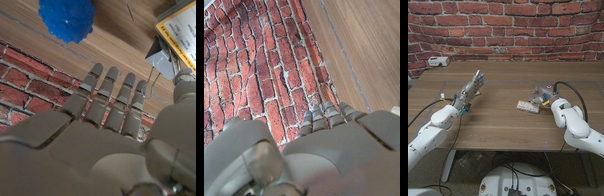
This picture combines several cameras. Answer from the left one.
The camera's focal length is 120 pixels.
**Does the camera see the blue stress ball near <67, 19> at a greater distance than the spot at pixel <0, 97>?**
no

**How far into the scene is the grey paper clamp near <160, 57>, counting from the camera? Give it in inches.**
5.4 in

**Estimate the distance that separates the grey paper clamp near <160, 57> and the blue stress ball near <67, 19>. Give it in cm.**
11.0 cm

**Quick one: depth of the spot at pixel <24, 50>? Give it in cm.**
53.0 cm

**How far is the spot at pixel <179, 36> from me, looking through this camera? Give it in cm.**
12.2 cm

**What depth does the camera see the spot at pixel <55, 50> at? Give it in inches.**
14.9 in

